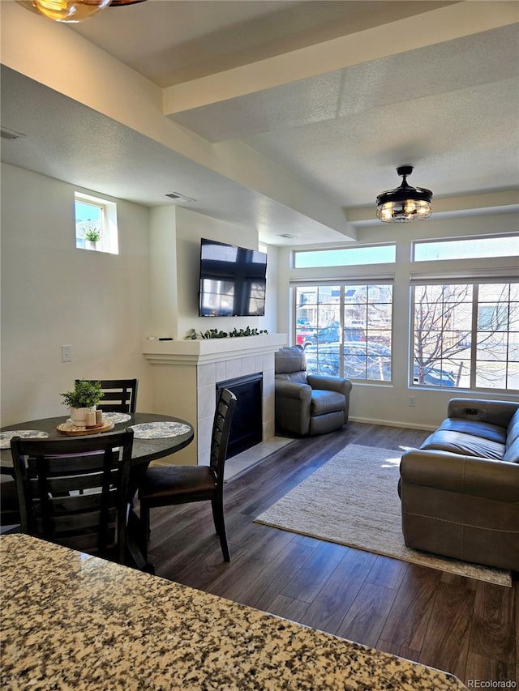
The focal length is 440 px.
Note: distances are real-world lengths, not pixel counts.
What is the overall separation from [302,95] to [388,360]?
14.6 feet

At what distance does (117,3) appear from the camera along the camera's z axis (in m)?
1.13

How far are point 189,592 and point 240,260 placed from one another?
433cm

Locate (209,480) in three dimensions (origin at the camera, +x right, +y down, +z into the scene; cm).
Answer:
(-30, 82, 266)

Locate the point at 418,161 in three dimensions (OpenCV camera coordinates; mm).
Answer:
(1446, -1671, 4004)

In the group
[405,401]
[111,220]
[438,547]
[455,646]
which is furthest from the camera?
[405,401]

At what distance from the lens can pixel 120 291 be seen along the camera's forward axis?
392cm

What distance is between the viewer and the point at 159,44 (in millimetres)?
2174

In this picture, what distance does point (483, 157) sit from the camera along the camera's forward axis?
3.89 m

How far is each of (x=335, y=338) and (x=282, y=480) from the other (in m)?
3.03

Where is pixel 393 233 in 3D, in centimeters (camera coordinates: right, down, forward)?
(182, -152, 599)

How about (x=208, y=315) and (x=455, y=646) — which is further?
(x=208, y=315)

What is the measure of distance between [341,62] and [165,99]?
1073 mm

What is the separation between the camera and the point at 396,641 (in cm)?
203

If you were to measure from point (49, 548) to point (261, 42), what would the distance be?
2.32 m

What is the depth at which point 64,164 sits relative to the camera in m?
2.93

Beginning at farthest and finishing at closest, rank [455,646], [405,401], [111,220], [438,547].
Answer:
1. [405,401]
2. [111,220]
3. [438,547]
4. [455,646]

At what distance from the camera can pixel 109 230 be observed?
12.7 ft

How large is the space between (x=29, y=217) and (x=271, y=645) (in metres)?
3.20

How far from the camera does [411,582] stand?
2486mm

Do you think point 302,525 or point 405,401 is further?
point 405,401

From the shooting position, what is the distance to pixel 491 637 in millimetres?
2041

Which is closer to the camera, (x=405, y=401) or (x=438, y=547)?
(x=438, y=547)
